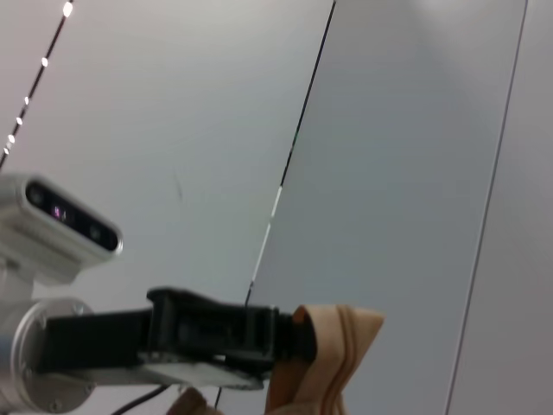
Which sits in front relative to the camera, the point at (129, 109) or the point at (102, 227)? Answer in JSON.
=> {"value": "point at (102, 227)"}
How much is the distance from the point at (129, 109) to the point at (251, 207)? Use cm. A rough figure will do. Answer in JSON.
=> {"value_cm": 25}
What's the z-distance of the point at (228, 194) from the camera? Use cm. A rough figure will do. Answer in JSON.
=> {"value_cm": 85}
